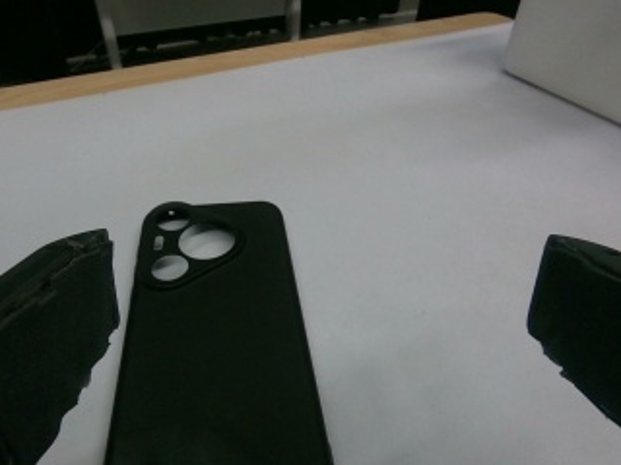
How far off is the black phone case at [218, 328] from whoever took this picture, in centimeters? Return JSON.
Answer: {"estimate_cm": 17.9}
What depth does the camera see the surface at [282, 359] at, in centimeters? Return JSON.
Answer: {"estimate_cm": 17.2}
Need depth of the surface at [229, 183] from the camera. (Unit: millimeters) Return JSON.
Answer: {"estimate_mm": 272}
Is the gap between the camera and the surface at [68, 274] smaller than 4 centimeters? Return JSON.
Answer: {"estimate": false}
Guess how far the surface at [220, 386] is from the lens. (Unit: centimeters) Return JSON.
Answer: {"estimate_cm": 16.1}
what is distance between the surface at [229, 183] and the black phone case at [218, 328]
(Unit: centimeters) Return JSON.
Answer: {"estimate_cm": 11.9}
